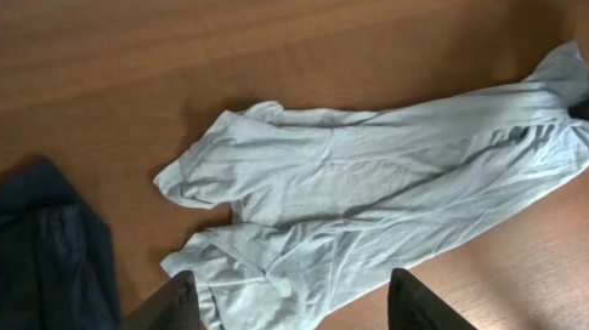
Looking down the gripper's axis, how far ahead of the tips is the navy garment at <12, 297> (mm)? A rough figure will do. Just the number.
194
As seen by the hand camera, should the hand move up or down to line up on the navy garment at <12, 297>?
down
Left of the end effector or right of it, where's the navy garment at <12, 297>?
left
